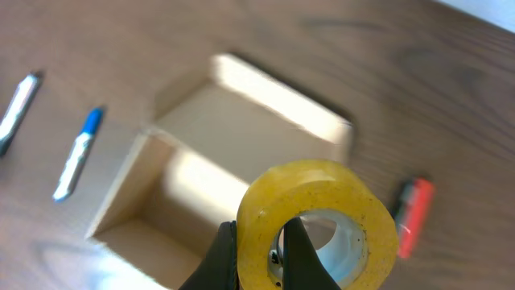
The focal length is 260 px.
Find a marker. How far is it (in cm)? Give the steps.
Location: (76, 161)
Edge pixels: (60, 200), (97, 107)
Span in pixels = sqrt((97 - 60)**2 + (200 - 107)**2) = 100 px
Actual span ~ 15.0 cm
Depth = focal length * actual span / span in pixels = 260 * 15.0 / 100 = 39.0 cm
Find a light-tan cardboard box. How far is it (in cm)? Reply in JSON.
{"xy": [238, 125], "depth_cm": 32.4}
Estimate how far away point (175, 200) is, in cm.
37.5
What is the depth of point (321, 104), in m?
0.365
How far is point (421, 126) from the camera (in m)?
0.356
